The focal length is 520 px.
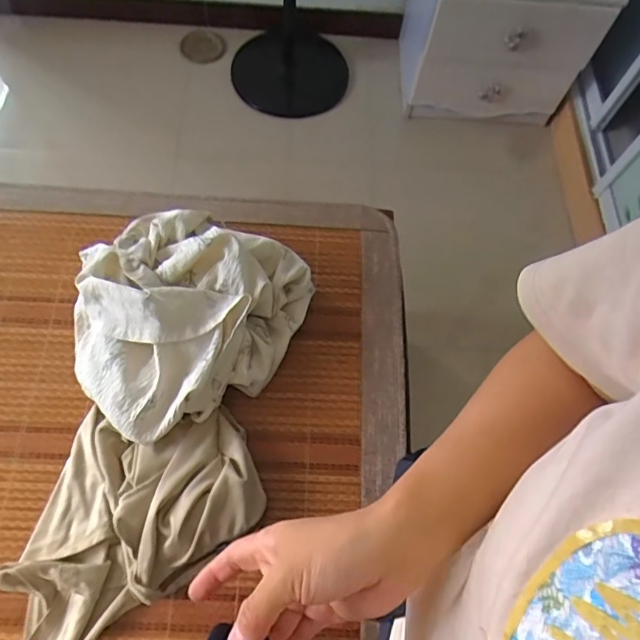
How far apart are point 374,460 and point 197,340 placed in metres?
0.297

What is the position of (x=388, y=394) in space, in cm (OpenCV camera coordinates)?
(10.2, 11.0, 77.1)

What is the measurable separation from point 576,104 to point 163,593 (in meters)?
1.589

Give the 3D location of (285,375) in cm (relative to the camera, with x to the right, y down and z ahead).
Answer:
(-5.1, 8.3, 77.8)

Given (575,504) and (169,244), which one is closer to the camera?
(575,504)

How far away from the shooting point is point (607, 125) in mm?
1389

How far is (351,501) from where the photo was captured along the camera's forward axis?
71.6 cm

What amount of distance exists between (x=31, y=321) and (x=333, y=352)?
464mm

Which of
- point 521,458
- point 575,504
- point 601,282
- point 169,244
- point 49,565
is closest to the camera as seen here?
point 575,504

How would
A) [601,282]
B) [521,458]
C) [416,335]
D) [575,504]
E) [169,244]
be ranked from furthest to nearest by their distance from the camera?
[416,335] → [169,244] → [521,458] → [601,282] → [575,504]

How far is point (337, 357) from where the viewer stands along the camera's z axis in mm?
788

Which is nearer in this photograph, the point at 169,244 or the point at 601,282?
the point at 601,282

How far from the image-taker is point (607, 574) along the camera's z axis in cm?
18.8

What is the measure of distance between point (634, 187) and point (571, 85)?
1.189 ft

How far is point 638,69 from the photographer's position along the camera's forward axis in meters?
1.300

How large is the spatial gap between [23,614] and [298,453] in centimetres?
39.6

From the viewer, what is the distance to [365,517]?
0.286 meters

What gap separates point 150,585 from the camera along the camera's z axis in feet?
2.105

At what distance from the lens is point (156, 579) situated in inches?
25.53

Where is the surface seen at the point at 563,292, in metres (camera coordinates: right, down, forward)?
(0.137, -0.016, 0.293)

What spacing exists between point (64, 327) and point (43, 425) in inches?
5.82

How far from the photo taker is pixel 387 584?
0.923 feet

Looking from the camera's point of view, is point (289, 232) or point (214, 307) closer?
point (214, 307)
